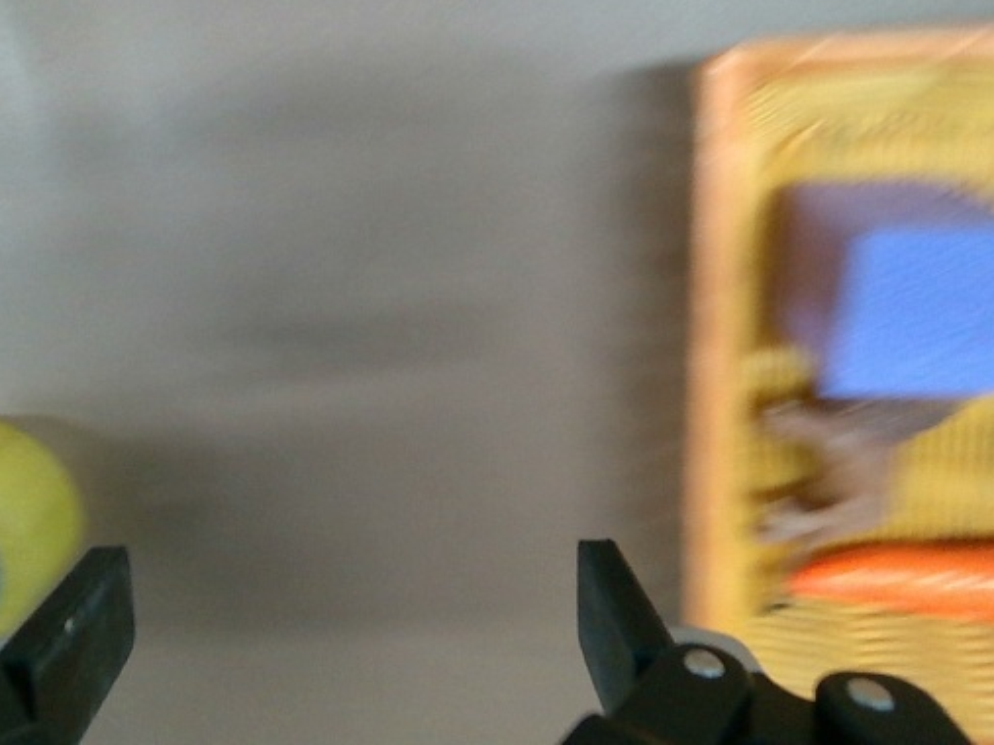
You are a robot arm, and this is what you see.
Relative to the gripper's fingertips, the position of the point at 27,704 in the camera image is lower.
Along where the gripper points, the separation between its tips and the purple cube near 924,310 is 85 millimeters.
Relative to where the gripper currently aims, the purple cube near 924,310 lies 180 millimeters right and 39 millimeters up.
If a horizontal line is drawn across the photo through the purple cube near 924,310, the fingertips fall below it.
